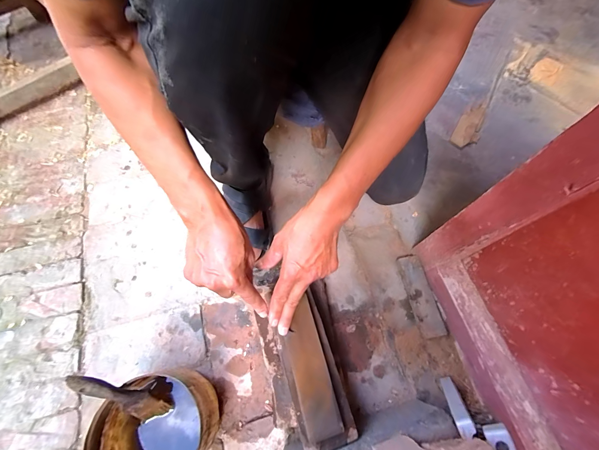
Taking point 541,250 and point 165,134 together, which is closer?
point 165,134

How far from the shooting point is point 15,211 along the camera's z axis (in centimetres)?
63.4

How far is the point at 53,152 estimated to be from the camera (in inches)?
27.73

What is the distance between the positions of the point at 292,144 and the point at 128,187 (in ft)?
1.388

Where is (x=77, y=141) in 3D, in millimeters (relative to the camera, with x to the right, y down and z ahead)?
(-582, -220, 721)

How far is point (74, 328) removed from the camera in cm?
53.9

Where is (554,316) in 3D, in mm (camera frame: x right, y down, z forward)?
(371, 133, 400)

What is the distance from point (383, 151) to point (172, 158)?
0.839 ft

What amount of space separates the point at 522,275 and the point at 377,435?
332 mm

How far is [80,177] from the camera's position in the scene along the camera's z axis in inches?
26.62

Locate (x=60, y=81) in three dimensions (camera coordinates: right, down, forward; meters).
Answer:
(-0.653, -0.390, 0.749)

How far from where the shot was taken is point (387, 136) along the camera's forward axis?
0.332m

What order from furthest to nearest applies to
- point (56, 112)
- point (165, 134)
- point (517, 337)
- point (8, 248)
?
point (56, 112)
point (8, 248)
point (517, 337)
point (165, 134)

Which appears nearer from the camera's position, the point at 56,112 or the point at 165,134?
the point at 165,134

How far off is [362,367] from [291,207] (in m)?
0.369

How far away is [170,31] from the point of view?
0.185 meters

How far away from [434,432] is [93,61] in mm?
621

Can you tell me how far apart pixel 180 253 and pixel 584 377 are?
0.708 metres

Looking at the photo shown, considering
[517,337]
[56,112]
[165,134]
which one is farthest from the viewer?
[56,112]

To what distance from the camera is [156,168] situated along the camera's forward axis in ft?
1.091

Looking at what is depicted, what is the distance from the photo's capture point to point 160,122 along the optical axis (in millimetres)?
315

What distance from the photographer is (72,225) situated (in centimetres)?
62.7

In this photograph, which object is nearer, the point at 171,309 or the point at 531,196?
the point at 531,196
